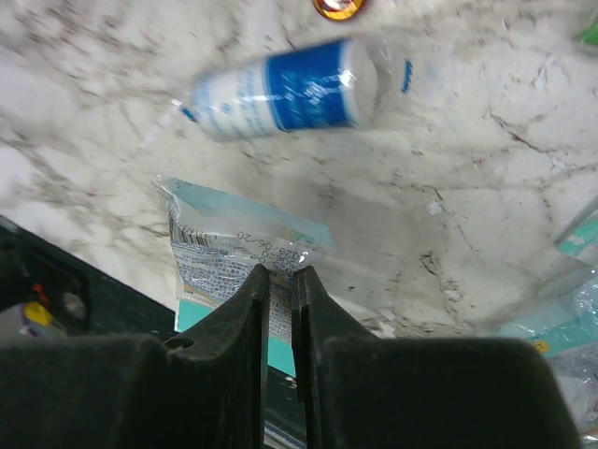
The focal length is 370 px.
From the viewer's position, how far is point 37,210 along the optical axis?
1.113ft

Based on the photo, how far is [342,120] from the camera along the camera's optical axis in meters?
0.15

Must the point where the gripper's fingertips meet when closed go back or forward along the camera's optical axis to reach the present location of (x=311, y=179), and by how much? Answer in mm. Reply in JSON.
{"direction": "forward", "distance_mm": 45}

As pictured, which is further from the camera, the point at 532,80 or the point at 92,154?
the point at 92,154

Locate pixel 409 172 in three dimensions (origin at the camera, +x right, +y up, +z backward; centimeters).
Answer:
(5.0, 2.5, -17.0)

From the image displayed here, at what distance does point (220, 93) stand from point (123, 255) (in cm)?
19.5

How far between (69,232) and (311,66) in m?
0.29

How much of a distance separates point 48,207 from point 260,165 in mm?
240

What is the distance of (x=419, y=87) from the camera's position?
15.5cm

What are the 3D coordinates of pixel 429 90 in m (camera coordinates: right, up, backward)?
(0.054, 0.057, -0.154)

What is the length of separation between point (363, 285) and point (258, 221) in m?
0.09

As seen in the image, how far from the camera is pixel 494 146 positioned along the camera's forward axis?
0.492ft

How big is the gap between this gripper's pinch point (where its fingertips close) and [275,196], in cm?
7.0

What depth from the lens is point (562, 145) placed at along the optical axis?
0.457 ft

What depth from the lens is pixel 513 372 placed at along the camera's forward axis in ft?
0.11

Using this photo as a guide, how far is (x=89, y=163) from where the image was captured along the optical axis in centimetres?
27.8

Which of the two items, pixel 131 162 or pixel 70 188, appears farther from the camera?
pixel 70 188

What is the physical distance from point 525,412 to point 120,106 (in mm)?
269

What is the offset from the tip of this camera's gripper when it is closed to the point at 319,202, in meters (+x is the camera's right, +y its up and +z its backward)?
(0.017, 0.031, -0.049)

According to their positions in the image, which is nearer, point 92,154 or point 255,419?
point 255,419

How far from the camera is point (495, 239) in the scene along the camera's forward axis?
16.3cm

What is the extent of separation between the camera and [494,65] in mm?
140

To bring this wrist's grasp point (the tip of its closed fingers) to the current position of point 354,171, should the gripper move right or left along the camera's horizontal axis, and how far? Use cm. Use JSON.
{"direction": "right", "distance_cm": 3.3}

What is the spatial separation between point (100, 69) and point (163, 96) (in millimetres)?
56

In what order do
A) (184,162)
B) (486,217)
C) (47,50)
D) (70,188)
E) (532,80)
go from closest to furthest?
(532,80) → (486,217) → (184,162) → (47,50) → (70,188)

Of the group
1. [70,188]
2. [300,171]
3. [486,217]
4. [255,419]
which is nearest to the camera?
[255,419]

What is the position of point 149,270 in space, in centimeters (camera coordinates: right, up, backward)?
(-12.1, -3.6, -29.2)
